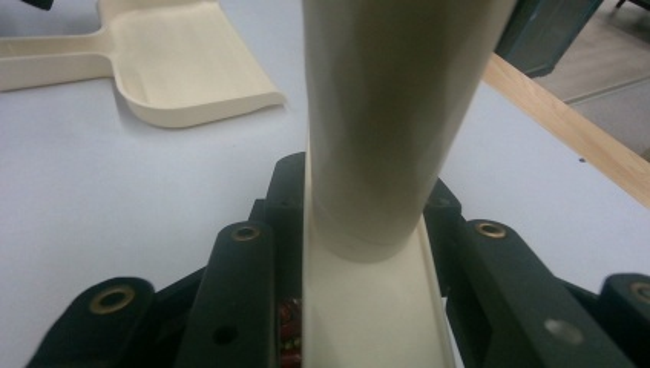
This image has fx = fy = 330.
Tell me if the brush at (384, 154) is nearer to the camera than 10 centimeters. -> yep
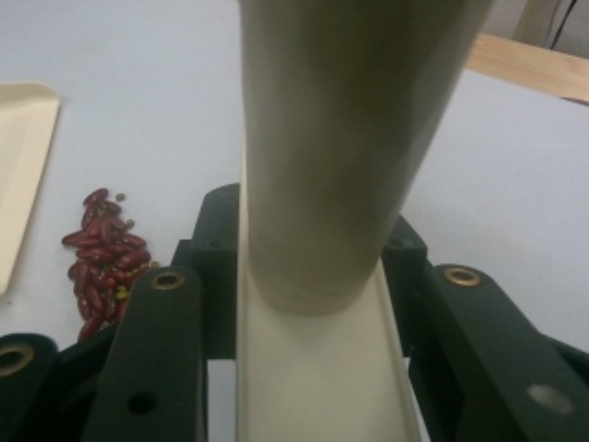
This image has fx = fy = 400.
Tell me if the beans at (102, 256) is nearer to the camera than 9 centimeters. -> nope
